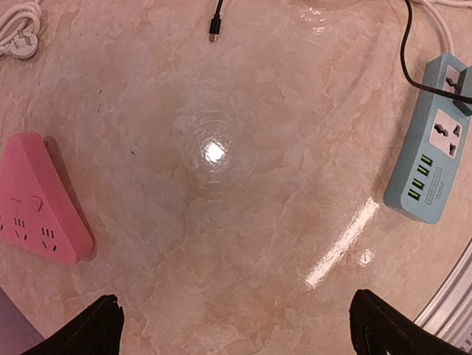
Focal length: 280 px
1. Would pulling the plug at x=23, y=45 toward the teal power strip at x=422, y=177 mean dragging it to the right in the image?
Yes
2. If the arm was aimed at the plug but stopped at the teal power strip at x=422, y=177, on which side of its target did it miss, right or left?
Right
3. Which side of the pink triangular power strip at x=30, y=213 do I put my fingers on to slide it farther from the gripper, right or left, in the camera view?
Right
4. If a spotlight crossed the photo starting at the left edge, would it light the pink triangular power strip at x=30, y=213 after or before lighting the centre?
Before
